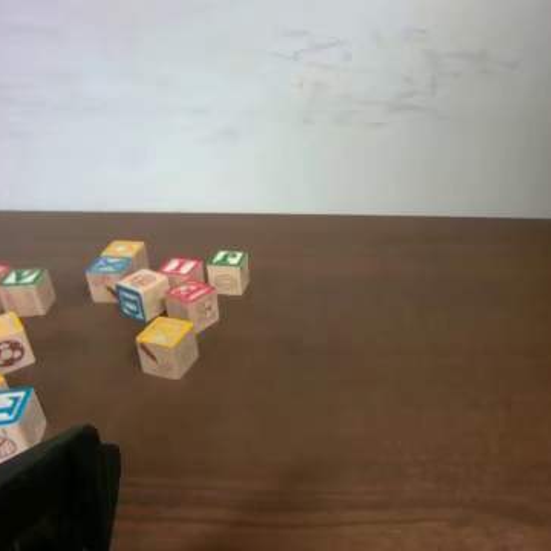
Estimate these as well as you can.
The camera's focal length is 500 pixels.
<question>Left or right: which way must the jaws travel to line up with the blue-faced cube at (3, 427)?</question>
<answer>Left.</answer>
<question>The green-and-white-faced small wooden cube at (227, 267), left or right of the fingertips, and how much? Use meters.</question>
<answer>Left: 0.110 m.</answer>
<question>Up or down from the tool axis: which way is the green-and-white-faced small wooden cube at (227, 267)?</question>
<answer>Down.</answer>
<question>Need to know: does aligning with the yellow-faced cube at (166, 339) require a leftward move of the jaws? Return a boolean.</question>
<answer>True</answer>
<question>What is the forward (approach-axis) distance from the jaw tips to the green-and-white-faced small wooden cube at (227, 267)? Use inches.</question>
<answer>13.3 in.</answer>
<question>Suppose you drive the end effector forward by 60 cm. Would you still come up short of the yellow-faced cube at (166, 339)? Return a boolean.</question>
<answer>False</answer>
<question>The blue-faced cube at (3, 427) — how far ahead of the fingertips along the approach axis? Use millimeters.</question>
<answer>144 mm.</answer>
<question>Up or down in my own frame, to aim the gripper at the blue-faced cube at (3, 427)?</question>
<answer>Down.</answer>
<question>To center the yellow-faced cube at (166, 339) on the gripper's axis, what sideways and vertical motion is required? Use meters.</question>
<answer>Left: 0.130 m, down: 0.116 m.</answer>
